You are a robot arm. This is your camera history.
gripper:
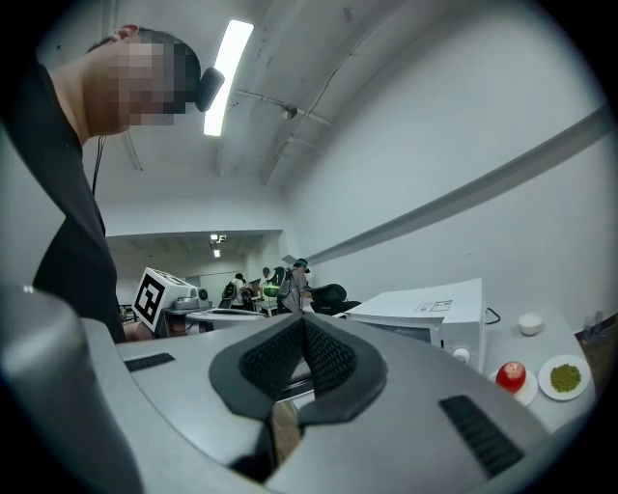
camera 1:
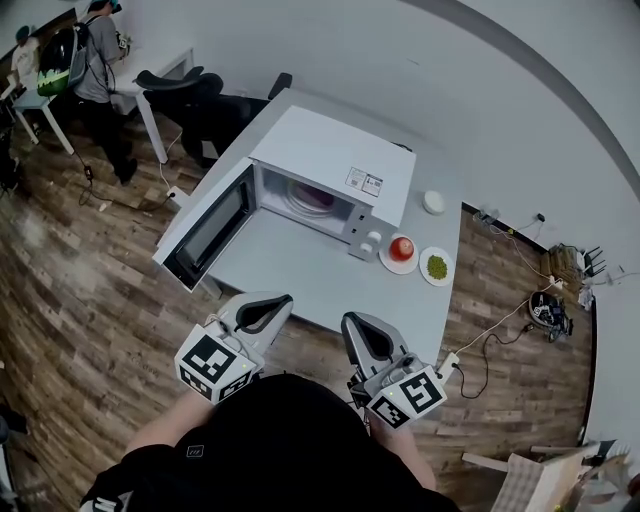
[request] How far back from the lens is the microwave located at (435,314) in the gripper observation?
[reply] 0.26 m
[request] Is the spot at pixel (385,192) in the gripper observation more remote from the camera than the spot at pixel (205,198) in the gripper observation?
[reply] no
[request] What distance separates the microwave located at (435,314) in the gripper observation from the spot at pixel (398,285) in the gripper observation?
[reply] 1.28 m
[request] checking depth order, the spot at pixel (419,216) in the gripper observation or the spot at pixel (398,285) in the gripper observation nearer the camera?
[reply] the spot at pixel (419,216) in the gripper observation
